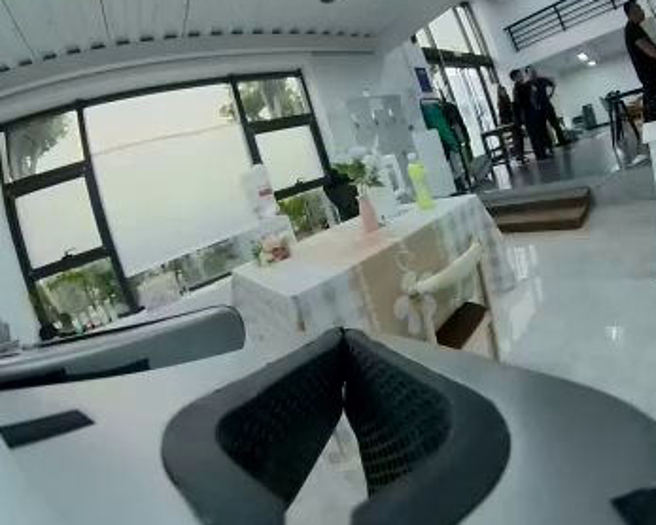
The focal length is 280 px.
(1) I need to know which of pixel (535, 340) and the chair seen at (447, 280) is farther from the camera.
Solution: pixel (535, 340)
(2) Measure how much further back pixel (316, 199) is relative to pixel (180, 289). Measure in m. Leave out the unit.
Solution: 0.65
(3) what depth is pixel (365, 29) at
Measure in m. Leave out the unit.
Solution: 2.93
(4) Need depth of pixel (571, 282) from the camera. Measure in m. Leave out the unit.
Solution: 1.38
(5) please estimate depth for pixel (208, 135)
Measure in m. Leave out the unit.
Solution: 2.72
